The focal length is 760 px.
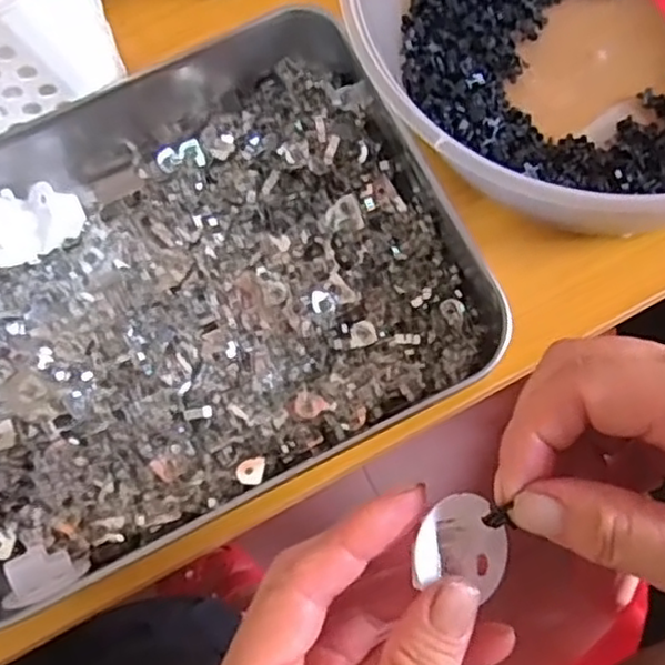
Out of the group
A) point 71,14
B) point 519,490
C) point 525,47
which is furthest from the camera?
point 525,47

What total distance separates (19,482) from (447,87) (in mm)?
265

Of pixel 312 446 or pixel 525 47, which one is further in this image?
pixel 525 47

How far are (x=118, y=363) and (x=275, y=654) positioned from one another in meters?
0.20

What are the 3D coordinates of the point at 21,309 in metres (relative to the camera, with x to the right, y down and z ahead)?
(-0.143, -0.011, 0.394)

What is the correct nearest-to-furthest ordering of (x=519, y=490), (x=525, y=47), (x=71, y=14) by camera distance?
1. (x=519, y=490)
2. (x=71, y=14)
3. (x=525, y=47)

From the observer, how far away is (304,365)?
13.99 inches

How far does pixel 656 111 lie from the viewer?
0.36 metres

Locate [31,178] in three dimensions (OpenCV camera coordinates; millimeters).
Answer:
(-140, -74, 399)

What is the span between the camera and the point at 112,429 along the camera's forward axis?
1.199 feet

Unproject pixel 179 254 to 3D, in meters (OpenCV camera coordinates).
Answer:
(-0.071, -0.038, 0.387)

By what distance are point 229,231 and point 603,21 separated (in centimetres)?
22.2

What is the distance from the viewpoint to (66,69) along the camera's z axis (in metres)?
0.35

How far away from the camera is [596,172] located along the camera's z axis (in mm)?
341

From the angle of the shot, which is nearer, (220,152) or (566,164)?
(566,164)

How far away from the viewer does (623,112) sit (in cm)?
36.2

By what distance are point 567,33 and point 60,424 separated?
31.2 cm

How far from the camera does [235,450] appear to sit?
34.9 cm

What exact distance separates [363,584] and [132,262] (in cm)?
21.2

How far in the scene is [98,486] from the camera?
36.4 cm

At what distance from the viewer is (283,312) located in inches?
14.42

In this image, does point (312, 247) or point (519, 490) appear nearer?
point (519, 490)

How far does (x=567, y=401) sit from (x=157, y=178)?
26.4 centimetres
